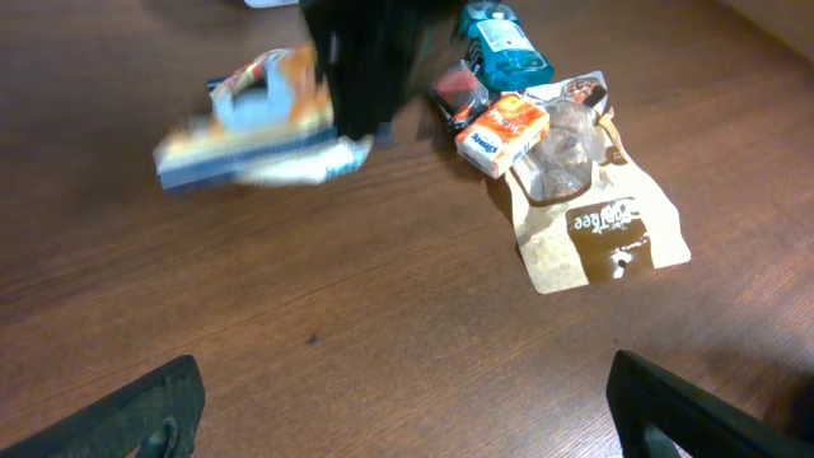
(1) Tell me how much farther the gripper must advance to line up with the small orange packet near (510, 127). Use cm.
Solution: Roughly 30.8 cm ahead of the tips.
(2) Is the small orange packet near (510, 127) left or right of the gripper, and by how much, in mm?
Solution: 94 mm to the right, roughly.
